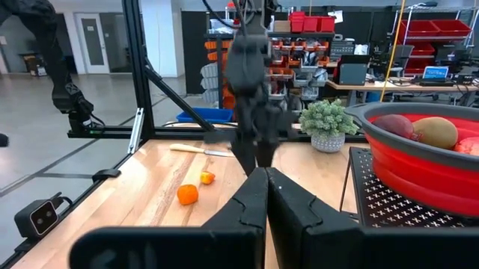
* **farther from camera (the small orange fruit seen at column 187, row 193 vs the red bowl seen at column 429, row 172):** The small orange fruit.
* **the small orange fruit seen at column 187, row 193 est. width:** 4.1 centimetres.
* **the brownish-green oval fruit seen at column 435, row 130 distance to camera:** 28.6 centimetres.
